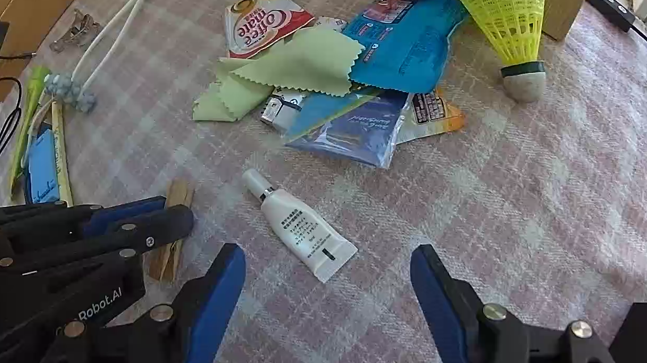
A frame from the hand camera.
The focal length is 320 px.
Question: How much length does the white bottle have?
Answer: 6.9 cm

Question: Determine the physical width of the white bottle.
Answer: 2.1 cm

